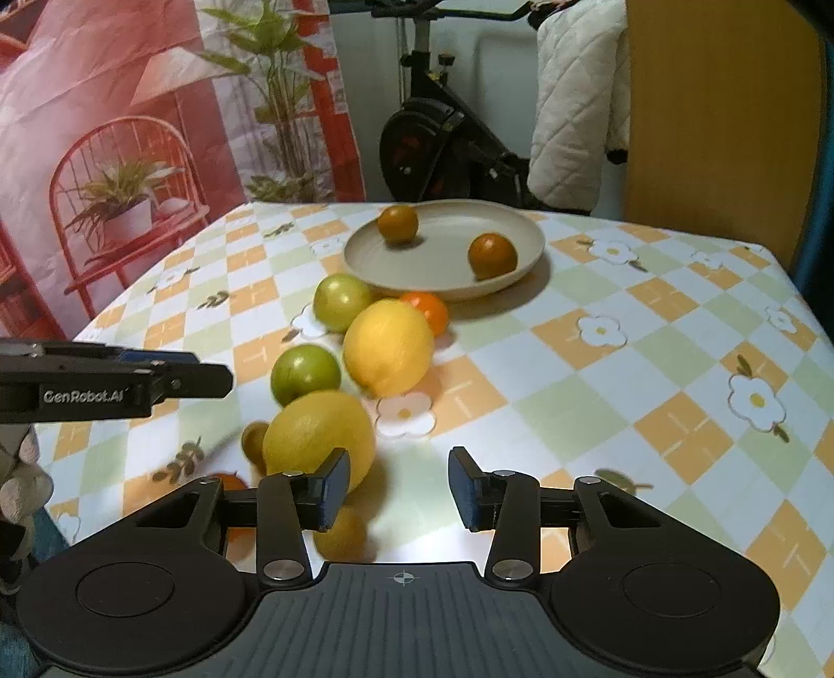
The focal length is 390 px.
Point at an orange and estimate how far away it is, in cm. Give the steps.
Pixel: (438, 309)
Endpoints: (413, 291), (446, 327)
Size in pixels = sqrt((446 - 413)**2 + (327 - 291)**2) = 49 px
Physical size ~ 3.6 cm
Depth = focal length * physical size / size in pixels = 390 * 3.6 / 49 = 28.7 cm
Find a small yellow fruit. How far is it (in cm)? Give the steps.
Pixel: (389, 342)
Endpoints: (360, 386), (417, 310)
Size in pixels = sqrt((417 - 360)**2 + (386 - 310)**2) = 95 px
Physical size ~ 5.8 cm
Depth = focal length * physical size / size in pixels = 390 * 5.8 / 95 = 23.8 cm
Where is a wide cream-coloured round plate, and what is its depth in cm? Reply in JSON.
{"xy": [432, 262], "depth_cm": 36.9}
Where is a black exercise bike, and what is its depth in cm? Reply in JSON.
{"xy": [438, 152], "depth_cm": 113.0}
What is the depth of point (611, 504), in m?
0.076
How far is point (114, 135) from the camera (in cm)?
63.2
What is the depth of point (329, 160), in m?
1.067
